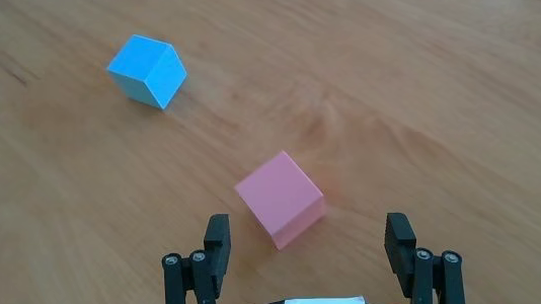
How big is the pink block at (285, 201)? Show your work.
Real span ≈ 3.9 cm
Edge pixels: (259, 168), (306, 228)
Span in the image = √((306 − 259)² + (228 − 168)²) = 76 px
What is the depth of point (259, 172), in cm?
19.2
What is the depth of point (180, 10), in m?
0.30
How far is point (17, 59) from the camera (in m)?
0.30
